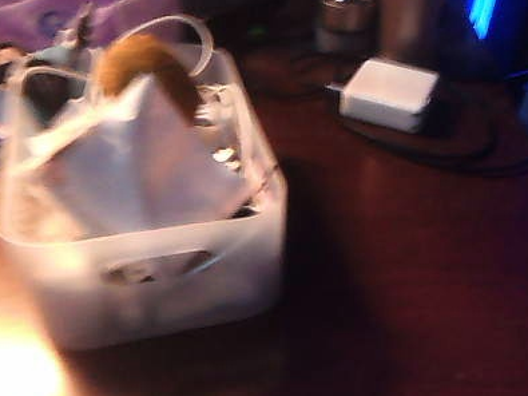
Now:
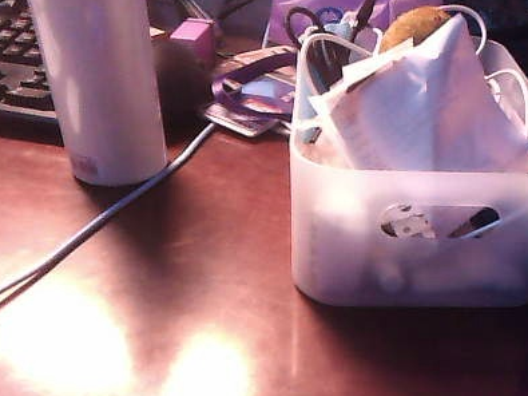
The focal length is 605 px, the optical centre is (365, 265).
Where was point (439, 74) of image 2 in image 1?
[137, 135]
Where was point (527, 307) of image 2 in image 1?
[265, 314]
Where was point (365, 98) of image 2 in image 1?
[70, 164]
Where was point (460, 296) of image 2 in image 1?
[201, 319]
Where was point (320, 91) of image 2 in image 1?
[42, 126]
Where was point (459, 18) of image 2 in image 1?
[146, 75]
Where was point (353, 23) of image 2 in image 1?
[71, 44]
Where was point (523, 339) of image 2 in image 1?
[260, 348]
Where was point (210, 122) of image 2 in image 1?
out of view
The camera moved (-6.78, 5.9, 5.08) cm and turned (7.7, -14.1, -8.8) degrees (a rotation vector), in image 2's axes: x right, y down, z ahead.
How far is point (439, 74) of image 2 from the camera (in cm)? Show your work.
Same point in image 1: (137, 135)
Lens distortion: small
With the camera's turn undone = (137, 135) rotated by (-7.7, 14.1, 8.8) degrees = (313, 203)
Disparity in y = 203 − 74 = 129 px
Pixels from centre = 203 − 265 = -62 px
Depth = (focal length × move down − pixels from centre × move ahead) ÷ disparity = (605 × 5.9 − (-62) × 5.08) ÷ 129 = (3569.5 − (-314.96)) ÷ 129 = 3884.46 ÷ 129 = 30.1 cm
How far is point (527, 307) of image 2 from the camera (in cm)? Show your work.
Same point in image 1: (265, 314)
Lens distortion: small
With the camera's turn undone = (265, 314) rotated by (-7.7, 14.1, 8.8) degrees = (401, 392)
Disparity in x = 401 − 527 = -126 px
Pixels from centre = 401 − 365 = 36 px
Depth = (focal length × move right − pixels from centre × move ahead) ÷ disparity = (605 × (-6.78) − 36 × 5.08) ÷ (-126) = (-4101.9 − 182.88) ÷ (-126) = -4284.78 ÷ (-126) = 34.0 cm
